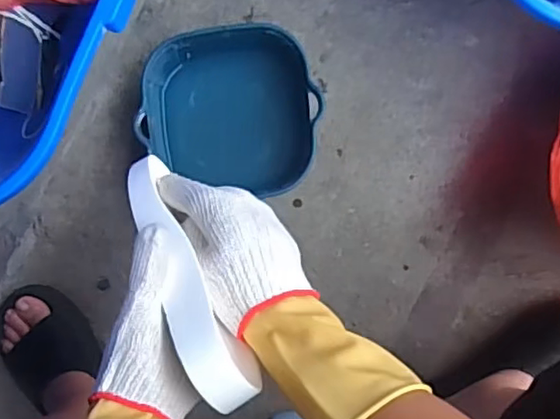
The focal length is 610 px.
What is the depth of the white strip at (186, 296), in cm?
48.2
